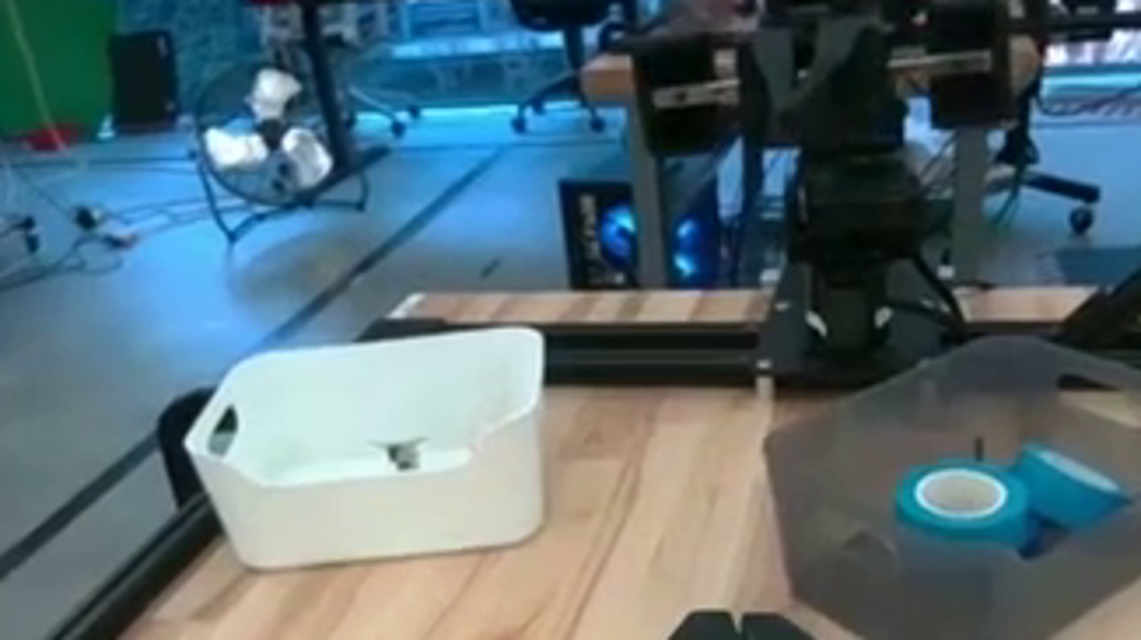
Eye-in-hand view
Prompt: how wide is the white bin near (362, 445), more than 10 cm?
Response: yes

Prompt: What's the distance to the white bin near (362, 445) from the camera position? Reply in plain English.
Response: In camera coordinates, the white bin near (362, 445) has a depth of 73.3 cm.

